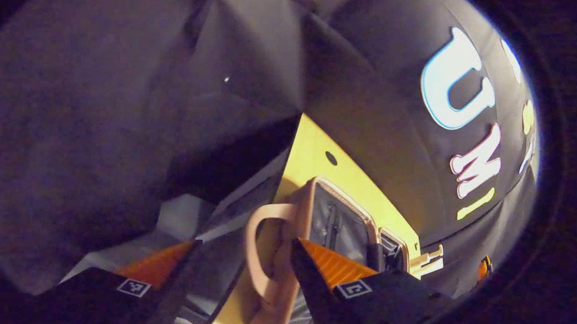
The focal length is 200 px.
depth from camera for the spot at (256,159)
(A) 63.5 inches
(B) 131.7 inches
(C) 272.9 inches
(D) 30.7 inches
D
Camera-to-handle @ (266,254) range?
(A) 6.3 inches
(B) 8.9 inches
B
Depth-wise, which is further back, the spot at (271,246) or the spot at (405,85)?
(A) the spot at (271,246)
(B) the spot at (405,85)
B
